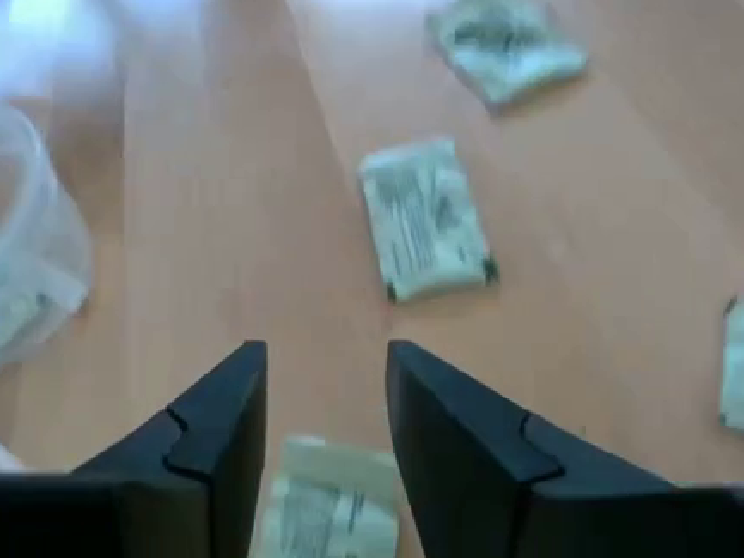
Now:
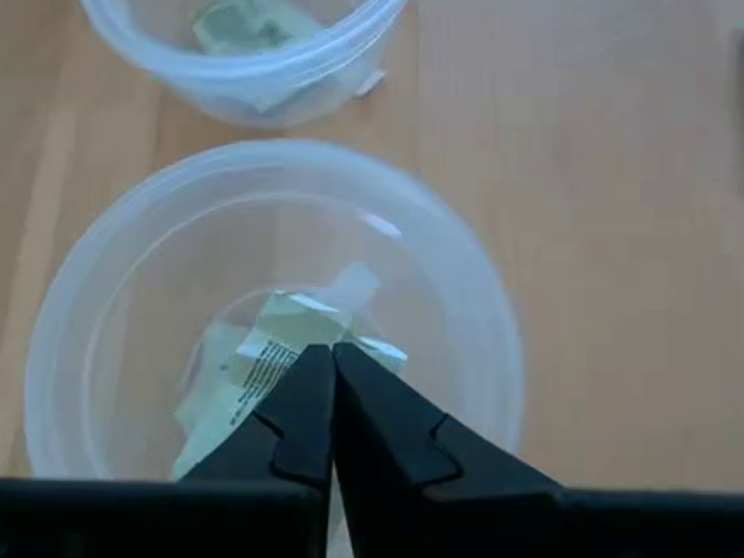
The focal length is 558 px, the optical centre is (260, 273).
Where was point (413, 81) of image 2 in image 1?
[116, 288]
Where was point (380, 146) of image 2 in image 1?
[90, 353]
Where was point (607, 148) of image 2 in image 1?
[264, 302]
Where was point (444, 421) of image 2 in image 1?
on the gripper
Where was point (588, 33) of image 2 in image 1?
[245, 208]
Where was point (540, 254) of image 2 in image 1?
hidden
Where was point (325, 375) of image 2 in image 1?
on the gripper
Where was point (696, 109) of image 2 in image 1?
[331, 247]
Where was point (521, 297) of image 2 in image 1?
hidden
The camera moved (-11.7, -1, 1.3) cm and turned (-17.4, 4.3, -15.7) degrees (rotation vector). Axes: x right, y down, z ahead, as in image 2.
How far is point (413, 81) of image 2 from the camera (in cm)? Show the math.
Match in image 1: (116, 288)
Lens distortion: small
Without the rotation = (116, 288) rotated by (17.4, -4.3, 15.7) degrees = (88, 65)
Shift in x = 88 − 413 = -325 px
Pixels from centre = 88 − 260 = -172 px
Depth = (focal length × move right − pixels from centre × move ahead) ÷ shift = (558 × (-11.7) − (-172) × 1.3) ÷ (-325) = (-6528.6 − (-223.6)) ÷ (-325) = -6305 ÷ (-325) = 19.4 cm
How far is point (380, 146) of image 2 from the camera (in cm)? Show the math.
Match in image 1: (90, 353)
Lens distortion: small
Without the rotation = (90, 353) rotated by (17.4, -4.3, 15.7) degrees = (48, 127)
Shift in x = 48 − 380 = -332 px
Pixels from centre = 48 − 260 = -212 px
Depth = (focal length × move right − pixels from centre × move ahead) ÷ shift = (558 × (-11.7) − (-212) × 1.3) ÷ (-332) = (-6528.6 − (-275.6)) ÷ (-332) = -6253 ÷ (-332) = 18.8 cm
